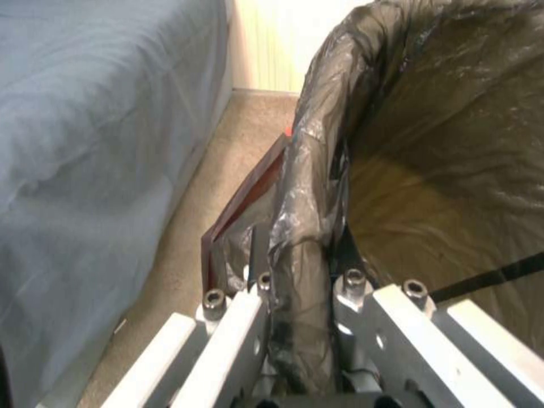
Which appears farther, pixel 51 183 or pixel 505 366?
pixel 51 183

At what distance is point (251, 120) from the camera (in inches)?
32.66

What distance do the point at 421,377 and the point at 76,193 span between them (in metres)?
0.33

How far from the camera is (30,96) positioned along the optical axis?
0.30 metres

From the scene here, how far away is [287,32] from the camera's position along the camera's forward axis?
798 mm

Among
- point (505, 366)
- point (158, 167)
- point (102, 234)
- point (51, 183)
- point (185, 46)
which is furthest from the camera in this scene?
point (185, 46)

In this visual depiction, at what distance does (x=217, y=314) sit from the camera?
98 millimetres

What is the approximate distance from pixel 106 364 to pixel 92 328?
0.17m

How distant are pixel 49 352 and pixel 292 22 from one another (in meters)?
0.77

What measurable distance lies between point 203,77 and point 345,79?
50.2 centimetres

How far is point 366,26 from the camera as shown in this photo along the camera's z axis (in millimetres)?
143

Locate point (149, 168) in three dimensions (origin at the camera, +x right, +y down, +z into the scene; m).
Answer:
(-0.176, -0.045, 0.403)

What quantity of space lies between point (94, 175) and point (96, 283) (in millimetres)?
91

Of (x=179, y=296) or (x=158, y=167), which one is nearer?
(x=158, y=167)

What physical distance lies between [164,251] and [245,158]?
272 millimetres

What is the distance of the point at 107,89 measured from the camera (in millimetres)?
343

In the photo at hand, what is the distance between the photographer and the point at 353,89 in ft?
0.44

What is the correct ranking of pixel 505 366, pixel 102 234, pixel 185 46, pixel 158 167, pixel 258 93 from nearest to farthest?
pixel 505 366
pixel 102 234
pixel 158 167
pixel 185 46
pixel 258 93

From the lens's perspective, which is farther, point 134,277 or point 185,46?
point 185,46

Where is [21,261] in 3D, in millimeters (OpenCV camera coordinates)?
(-218, 34, 240)

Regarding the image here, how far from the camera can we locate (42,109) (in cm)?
29.4

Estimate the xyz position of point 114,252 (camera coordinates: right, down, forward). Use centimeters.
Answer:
(-18.7, 3.9, 33.2)

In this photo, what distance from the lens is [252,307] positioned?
0.09 metres
